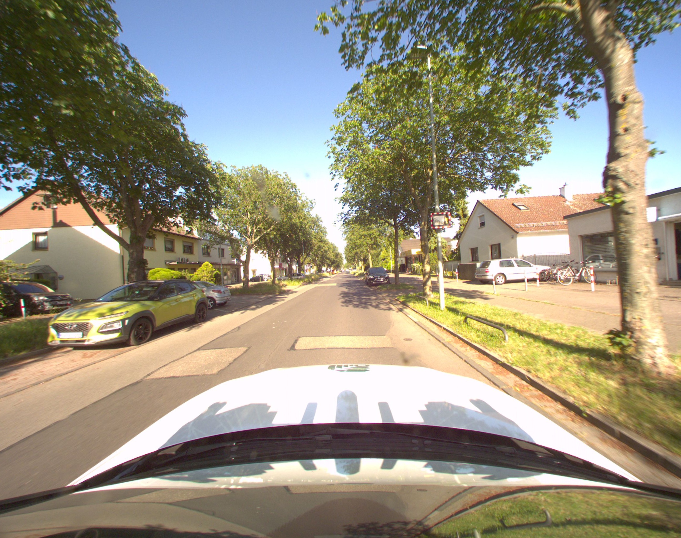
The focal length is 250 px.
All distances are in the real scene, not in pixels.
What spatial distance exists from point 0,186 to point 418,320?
12.6 m

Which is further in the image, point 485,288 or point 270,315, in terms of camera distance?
point 485,288

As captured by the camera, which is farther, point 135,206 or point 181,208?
point 181,208

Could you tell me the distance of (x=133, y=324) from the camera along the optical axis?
6.27 m

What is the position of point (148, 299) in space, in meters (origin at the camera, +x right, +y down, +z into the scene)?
(-5.33, 0.87, 6.91)

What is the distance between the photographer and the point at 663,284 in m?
9.39

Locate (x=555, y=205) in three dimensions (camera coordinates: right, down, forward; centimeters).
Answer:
(1638, -478, 1988)

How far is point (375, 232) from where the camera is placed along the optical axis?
34.3m

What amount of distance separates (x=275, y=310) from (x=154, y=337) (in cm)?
412

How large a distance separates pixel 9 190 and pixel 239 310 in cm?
757

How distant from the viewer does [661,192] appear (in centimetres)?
934

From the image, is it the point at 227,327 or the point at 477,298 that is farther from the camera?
the point at 477,298

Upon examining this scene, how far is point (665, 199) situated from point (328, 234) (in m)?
39.9

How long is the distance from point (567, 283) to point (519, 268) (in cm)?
224

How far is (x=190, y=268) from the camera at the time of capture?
29.1m

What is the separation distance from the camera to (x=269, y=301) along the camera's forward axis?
13.9 metres

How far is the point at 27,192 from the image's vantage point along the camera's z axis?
7.94 metres

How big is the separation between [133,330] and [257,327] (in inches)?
113

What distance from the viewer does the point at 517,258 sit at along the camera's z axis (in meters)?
14.6

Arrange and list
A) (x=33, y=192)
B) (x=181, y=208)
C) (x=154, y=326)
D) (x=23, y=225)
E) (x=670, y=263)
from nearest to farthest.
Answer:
(x=154, y=326)
(x=33, y=192)
(x=670, y=263)
(x=181, y=208)
(x=23, y=225)

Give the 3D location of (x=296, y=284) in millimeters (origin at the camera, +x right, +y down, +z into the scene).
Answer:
(-5355, 1848, 27743)

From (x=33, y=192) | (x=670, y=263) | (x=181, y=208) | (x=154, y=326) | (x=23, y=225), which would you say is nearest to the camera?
(x=154, y=326)

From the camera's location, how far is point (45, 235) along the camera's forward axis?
19544 millimetres
